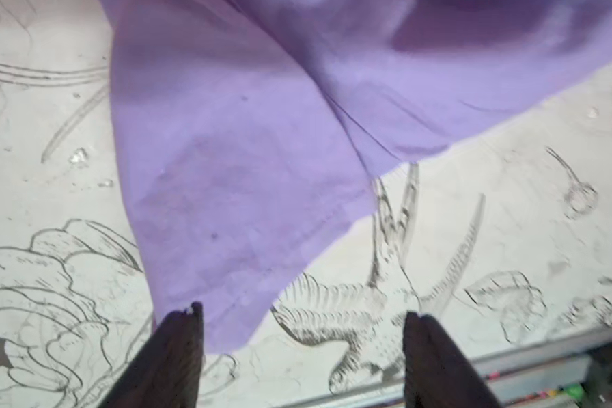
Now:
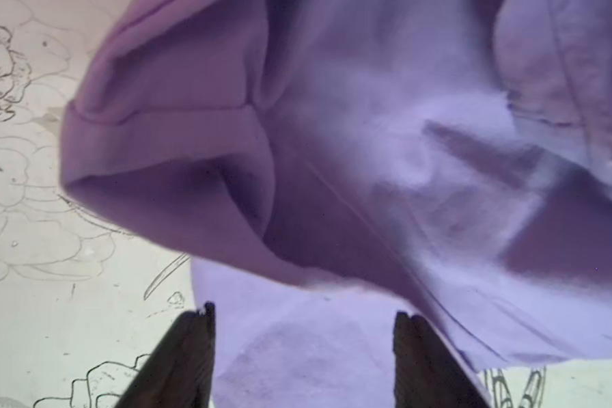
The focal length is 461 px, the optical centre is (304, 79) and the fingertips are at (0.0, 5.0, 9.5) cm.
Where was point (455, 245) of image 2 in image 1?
[352, 41]
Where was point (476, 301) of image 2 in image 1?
[368, 96]
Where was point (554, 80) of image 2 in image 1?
out of view
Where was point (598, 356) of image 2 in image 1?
[458, 136]
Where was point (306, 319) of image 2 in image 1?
[223, 129]
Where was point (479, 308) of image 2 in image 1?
[371, 102]
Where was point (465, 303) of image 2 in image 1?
[360, 100]
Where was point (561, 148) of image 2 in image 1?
out of view
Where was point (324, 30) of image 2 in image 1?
out of view
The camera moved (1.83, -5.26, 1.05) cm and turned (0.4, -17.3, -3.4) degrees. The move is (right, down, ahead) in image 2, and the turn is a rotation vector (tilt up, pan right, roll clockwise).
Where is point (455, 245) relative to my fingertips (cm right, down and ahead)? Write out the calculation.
Match in image 1: (352, 41)
Lens distortion: small
Without the rotation = (352, 41) rotated by (-0.4, 17.3, 3.4) degrees = (504, 49)
Parallax in y = 49 - 245 = -196 px
Pixels from centre = 49 - 79 = -30 px
Depth = (focal length * move down - pixels from centre * move ahead) / parallax = (461 * (-5.26) - (-30) * 1.05) / (-196) = (-2424.86 - (-31.5)) / (-196) = -2393.36 / (-196) = 12.2 cm
Right of the camera ~ 4.0 cm
Down from the camera ~ 4.1 cm
From the fingertips = (right, down, depth) - fingertips = (4.0, 4.1, 12.2) - (0.0, 5.0, 9.5) = (4.0, -0.9, 2.7) cm
Between the fingers? no
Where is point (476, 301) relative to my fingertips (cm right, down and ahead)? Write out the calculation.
Match in image 1: (368, 96)
Lens distortion: small
Without the rotation = (368, 96) rotated by (-0.4, 17.3, 3.4) degrees = (520, 110)
Parallax in y = 110 - 301 = -191 px
Pixels from centre = 110 - 79 = 31 px
Depth = (focal length * move down - pixels from centre * move ahead) / parallax = (461 * (-5.26) - 31 * 1.05) / (-191) = (-2424.86 - 32.55) / (-191) = -2457.41 / (-191) = 12.9 cm
Right of the camera ~ 4.8 cm
Down from the camera ~ 5.8 cm
From the fingertips = (right, down, depth) - fingertips = (4.8, 5.8, 12.9) - (0.0, 5.0, 9.5) = (4.8, 0.8, 3.4) cm
Between the fingers? no
